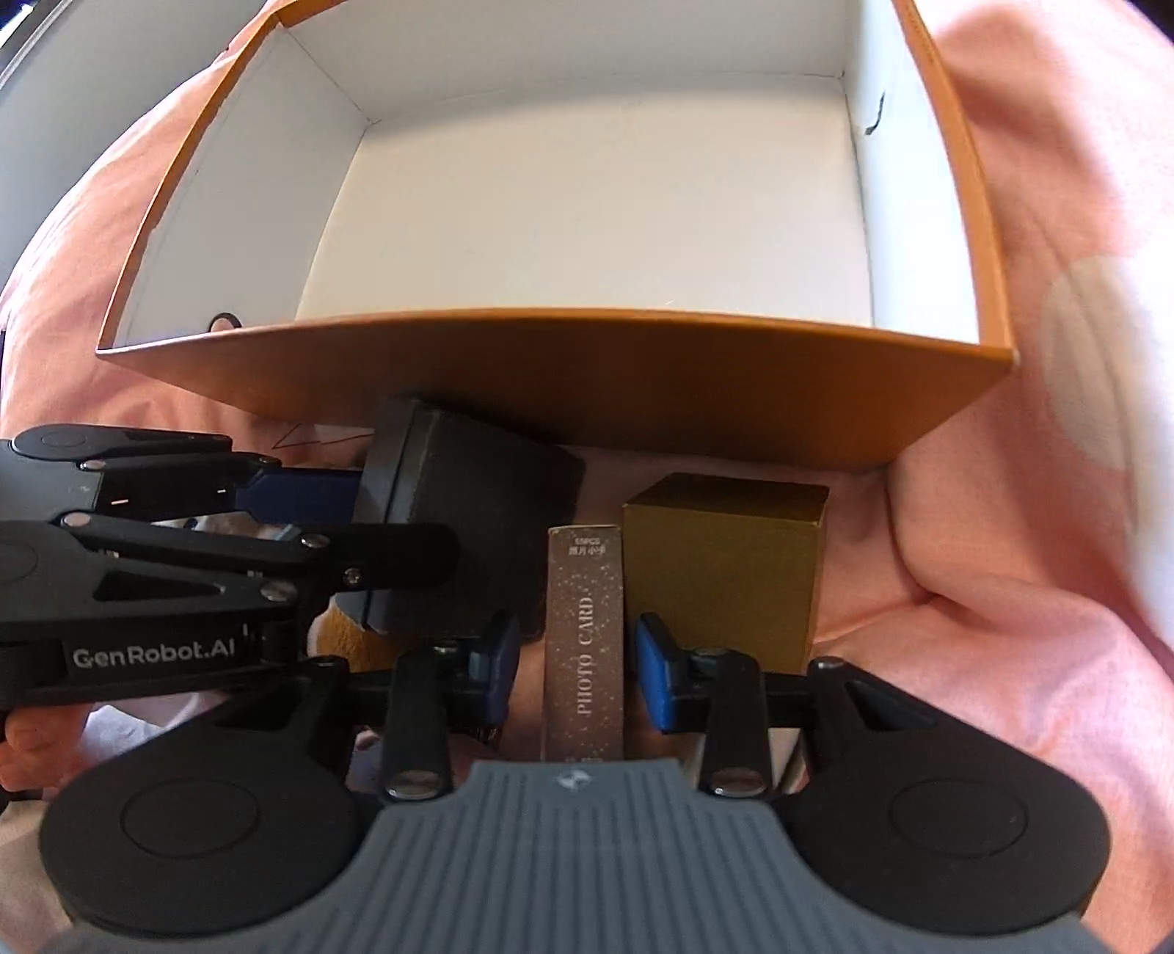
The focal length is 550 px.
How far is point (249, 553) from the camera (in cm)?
9.9
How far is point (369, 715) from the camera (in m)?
0.09
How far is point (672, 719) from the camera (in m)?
0.09
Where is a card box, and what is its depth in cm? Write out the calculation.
Location: (585, 646)
Endpoints: (546, 643), (624, 643)
Size in pixels = 624 - 546 = 78 px
Real size ≈ 2.0 cm
Depth = focal length · real size / size in pixels = 550 · 2.0 / 78 = 14.1 cm
